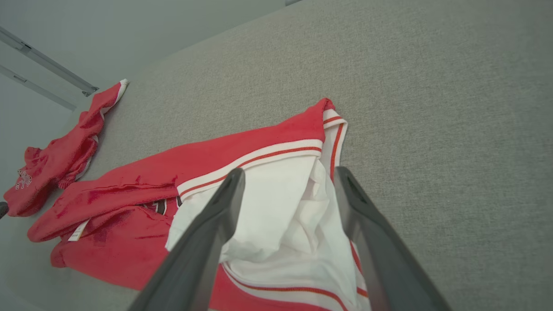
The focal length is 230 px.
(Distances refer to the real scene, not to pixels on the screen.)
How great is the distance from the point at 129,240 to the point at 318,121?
0.837ft

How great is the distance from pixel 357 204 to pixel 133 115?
43.8 centimetres

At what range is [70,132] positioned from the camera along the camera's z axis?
469 mm

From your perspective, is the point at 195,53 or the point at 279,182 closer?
the point at 279,182

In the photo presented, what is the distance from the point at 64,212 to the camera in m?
0.306

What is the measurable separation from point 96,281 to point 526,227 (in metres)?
0.453

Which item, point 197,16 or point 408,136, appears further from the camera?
point 197,16

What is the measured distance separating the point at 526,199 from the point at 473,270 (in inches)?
2.38

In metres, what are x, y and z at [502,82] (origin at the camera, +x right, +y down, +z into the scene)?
(0.189, -0.061, 0.177)

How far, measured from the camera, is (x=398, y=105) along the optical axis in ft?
0.669

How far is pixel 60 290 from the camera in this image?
0.329 meters

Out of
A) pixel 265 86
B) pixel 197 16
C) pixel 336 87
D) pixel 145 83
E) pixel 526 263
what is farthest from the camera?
pixel 197 16

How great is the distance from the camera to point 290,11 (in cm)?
35.7

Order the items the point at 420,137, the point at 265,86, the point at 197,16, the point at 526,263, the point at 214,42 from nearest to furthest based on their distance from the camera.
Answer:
1. the point at 526,263
2. the point at 420,137
3. the point at 265,86
4. the point at 214,42
5. the point at 197,16

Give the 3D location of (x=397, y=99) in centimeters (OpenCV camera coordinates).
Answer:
(11.3, -5.3, 20.7)

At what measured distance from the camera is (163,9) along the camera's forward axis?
2.243 ft

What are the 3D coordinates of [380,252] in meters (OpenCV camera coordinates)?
(0.031, 0.029, 0.066)

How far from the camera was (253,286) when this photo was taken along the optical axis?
162 mm

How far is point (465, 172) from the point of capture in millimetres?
163

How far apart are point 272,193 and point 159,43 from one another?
0.851 m

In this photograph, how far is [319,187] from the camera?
0.179 m

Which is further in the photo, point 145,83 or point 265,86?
point 145,83

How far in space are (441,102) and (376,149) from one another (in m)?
0.069
